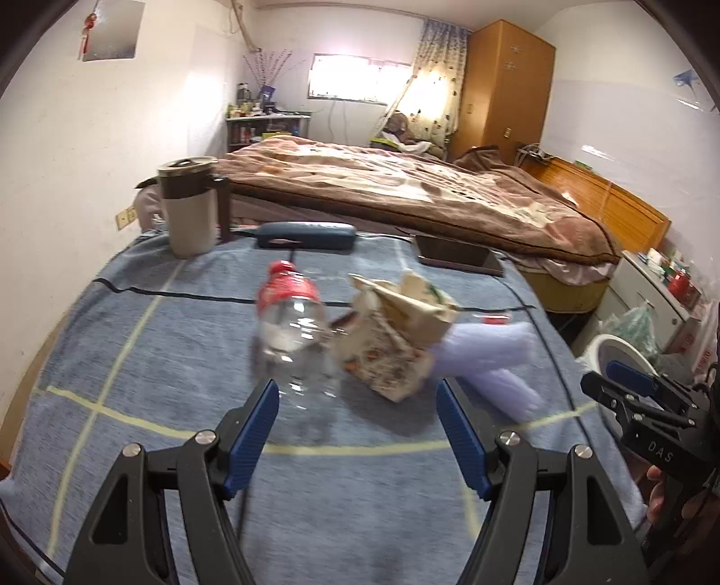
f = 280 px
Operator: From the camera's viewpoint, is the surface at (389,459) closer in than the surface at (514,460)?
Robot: no
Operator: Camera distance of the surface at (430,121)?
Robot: The depth is 7.2 ft.
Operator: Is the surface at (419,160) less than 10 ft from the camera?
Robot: yes
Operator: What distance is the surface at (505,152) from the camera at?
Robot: The camera is 5.7 ft from the surface at (505,152).
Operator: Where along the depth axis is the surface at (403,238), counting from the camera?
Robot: The surface at (403,238) sits about 1.4 ft away.
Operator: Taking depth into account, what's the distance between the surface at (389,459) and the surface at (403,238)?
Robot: It comes to 1.1 ft.
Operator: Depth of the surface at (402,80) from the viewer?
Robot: Maybe 6.5 ft.
